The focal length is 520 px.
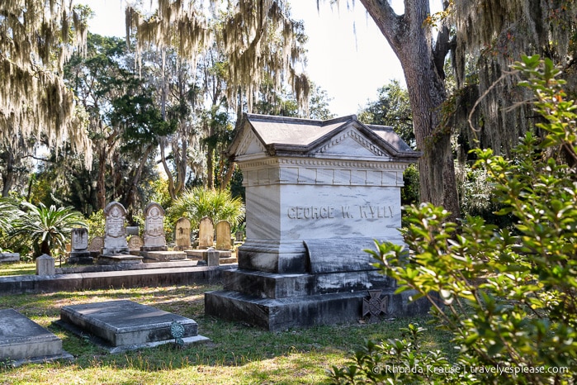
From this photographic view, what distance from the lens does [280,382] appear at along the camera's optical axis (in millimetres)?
4273

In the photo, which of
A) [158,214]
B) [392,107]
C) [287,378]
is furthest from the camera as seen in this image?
[392,107]

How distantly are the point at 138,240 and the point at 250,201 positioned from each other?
14.2 m

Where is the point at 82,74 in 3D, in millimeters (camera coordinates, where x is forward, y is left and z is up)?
(32281, 12773, 7281)

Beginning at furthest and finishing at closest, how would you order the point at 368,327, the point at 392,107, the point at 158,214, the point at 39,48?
the point at 392,107 → the point at 158,214 → the point at 39,48 → the point at 368,327

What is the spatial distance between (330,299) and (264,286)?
865 millimetres

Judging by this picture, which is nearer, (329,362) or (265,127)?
(329,362)

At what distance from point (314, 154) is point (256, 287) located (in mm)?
1931

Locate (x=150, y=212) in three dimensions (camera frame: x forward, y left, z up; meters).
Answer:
(17.73, 4.69, -0.69)

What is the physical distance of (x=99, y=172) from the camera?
30.8 meters

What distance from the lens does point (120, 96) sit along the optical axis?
31.7 metres

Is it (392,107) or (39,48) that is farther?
(392,107)

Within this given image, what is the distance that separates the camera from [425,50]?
39.6 feet

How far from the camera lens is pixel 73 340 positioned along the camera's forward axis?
19.2ft

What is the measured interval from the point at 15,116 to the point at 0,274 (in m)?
4.65

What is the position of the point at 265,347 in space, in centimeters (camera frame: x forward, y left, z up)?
(546, 24, -162)

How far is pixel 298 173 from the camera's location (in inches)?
279

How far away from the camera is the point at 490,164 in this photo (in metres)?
2.30

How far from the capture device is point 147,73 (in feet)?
111

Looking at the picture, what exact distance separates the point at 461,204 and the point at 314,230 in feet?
48.8

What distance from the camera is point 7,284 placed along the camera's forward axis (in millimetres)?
9531

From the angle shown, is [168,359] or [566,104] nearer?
[566,104]

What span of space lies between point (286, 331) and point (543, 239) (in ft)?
15.9
